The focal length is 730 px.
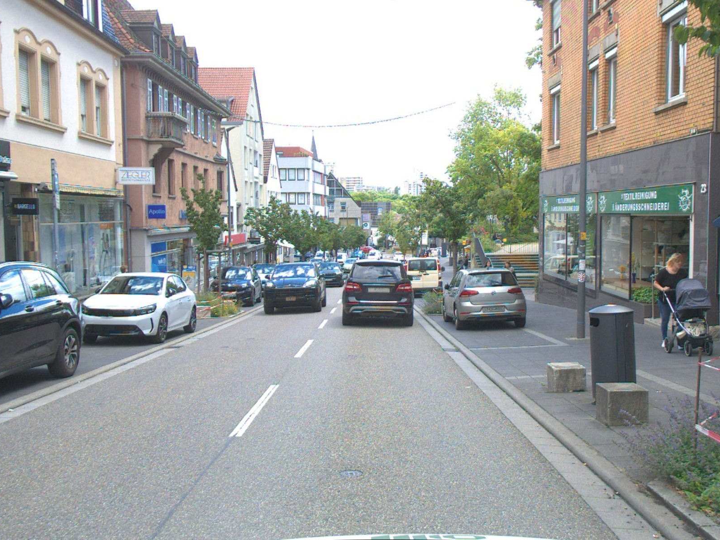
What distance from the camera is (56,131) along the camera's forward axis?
2123 cm

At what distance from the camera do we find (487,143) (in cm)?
6612

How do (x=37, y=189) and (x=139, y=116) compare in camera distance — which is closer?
(x=37, y=189)

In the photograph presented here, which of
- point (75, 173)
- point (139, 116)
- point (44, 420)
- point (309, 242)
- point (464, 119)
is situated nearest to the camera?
point (44, 420)

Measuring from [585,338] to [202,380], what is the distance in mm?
8091

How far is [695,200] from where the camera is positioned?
559 inches

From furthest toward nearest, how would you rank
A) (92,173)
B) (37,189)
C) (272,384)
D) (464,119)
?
(464,119) > (92,173) > (37,189) > (272,384)

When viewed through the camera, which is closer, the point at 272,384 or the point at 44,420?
the point at 44,420

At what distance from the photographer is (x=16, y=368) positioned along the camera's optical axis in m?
9.46

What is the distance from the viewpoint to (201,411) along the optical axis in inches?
318

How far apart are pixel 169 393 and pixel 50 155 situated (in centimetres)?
1387

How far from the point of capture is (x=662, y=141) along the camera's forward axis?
52.3 ft

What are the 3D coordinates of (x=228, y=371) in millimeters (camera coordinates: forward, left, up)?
(11506, 2058, -1515)

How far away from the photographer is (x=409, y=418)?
765 centimetres

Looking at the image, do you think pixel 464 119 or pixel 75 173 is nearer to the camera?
pixel 75 173

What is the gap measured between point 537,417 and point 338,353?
20.5 ft

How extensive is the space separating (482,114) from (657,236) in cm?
5212

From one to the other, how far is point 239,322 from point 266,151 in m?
53.8

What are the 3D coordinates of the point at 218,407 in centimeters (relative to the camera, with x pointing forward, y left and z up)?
(844, 162, -151)

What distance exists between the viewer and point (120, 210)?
27220mm

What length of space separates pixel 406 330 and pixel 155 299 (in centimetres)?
645

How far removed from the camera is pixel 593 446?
6306 millimetres

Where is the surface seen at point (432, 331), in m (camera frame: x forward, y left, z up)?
(18.62, -1.86, -1.50)
